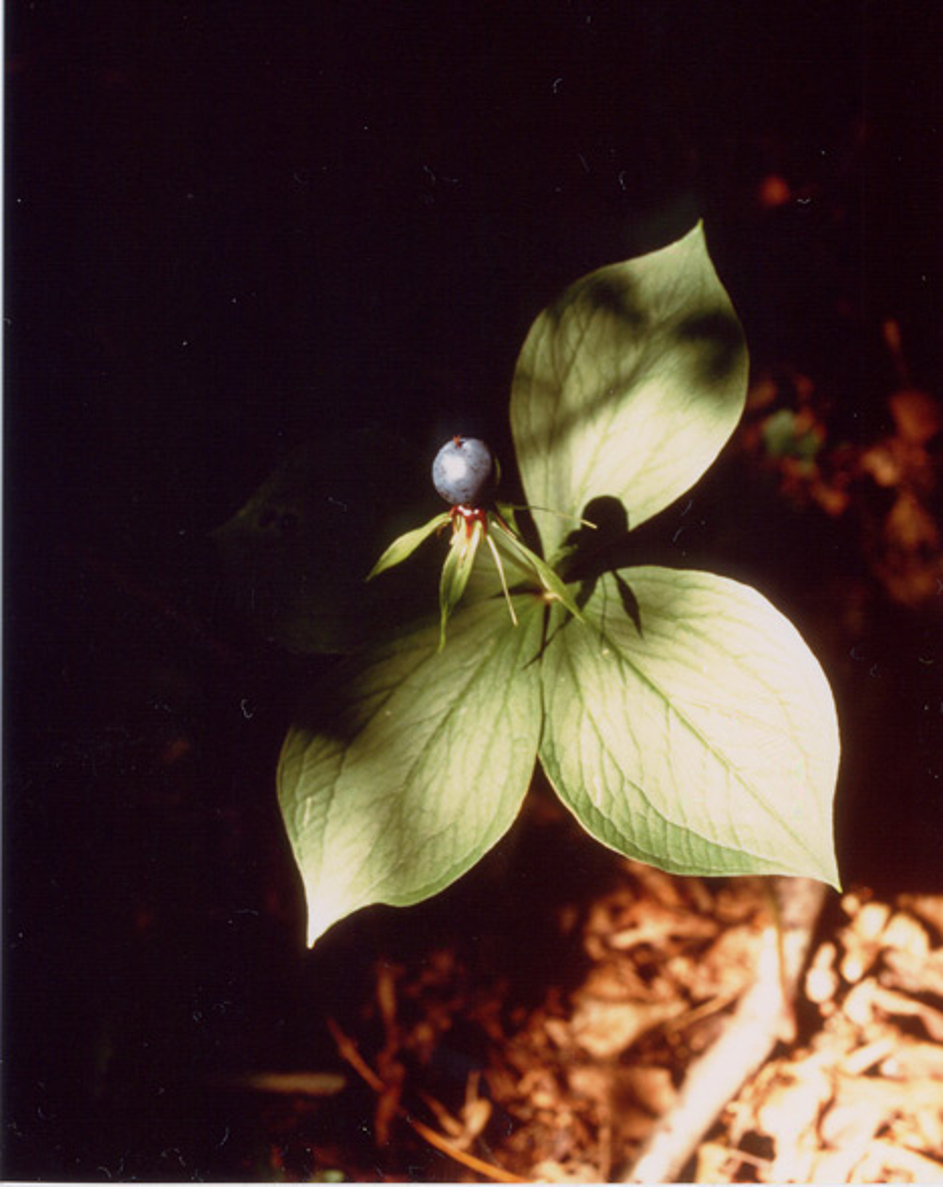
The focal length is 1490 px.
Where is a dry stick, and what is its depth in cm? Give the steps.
Location: (736, 1036)
Edge pixels: (655, 1181), (821, 883)
Span in the image = sqrt((821 - 655)^2 + (1181 - 883)^2) = 341 px
Physical span ≈ 8.0 cm
Distance from the camera = focal length * physical span / span in the image = 1490 * 8.0 / 341 = 35.0 cm
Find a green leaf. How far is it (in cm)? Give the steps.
Location: (412, 762)
Edge pixels: (311, 940), (532, 597)
Span in the image = sqrt((532 - 311)^2 + (940 - 597)^2) = 408 px
Physical span ≈ 8.5 cm
Distance from the camera = focal length * physical span / span in the image = 1490 * 8.5 / 408 = 31.0 cm
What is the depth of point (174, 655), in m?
0.366
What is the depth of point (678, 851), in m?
0.294
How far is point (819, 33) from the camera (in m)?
0.350
